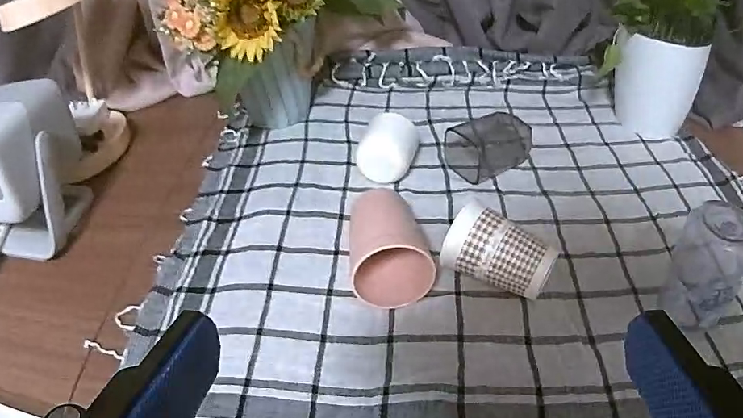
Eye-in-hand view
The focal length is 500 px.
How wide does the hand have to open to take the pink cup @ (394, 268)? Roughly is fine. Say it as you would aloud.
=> Seven centimetres.
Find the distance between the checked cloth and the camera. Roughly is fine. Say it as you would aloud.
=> Thirty-six centimetres.
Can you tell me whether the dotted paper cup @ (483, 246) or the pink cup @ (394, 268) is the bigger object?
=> The pink cup.
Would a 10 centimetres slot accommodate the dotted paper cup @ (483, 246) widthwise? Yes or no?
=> Yes.
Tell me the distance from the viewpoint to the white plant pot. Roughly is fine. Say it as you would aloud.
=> Sixty-one centimetres.
